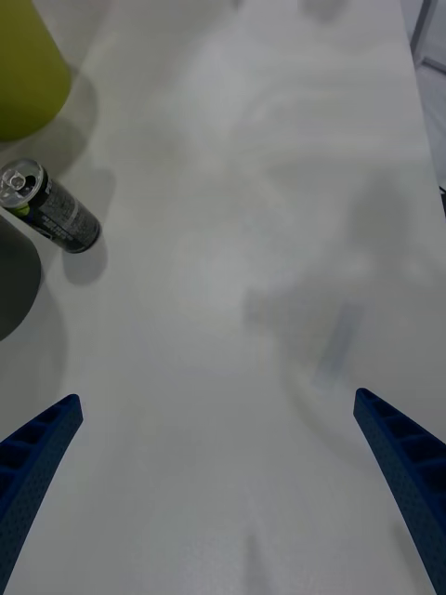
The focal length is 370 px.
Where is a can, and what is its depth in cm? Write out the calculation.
Pixel: (28, 191)
Endpoints: (29, 224), (64, 188)
Apparent size = √((64 − 29)² + (224 − 188)²) = 50 px
Actual size ≈ 4.8 cm
Depth = focal length × actual size ÷ apparent size = 370 × 4.8 ÷ 50 = 35.5 cm
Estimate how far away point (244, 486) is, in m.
0.308
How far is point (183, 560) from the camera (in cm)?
30.2
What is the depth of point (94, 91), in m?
0.485
